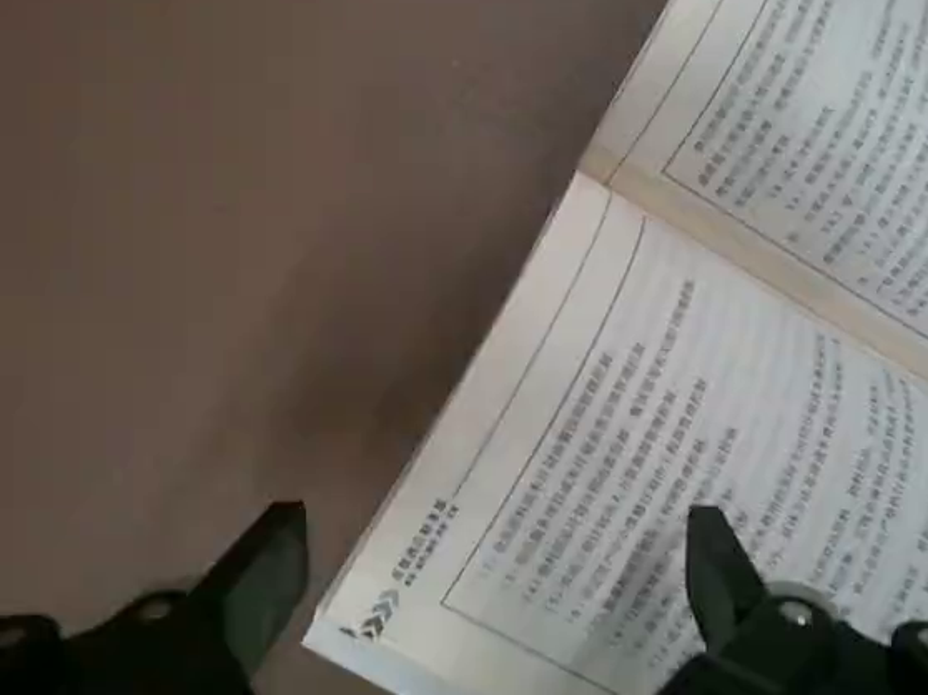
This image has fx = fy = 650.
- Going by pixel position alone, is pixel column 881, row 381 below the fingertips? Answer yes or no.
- no
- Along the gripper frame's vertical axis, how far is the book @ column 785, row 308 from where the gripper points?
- up by 0.044 m
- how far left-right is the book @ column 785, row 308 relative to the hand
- right by 0.083 m
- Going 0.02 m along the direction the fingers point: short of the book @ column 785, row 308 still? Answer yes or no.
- yes
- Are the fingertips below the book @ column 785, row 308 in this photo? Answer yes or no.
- yes
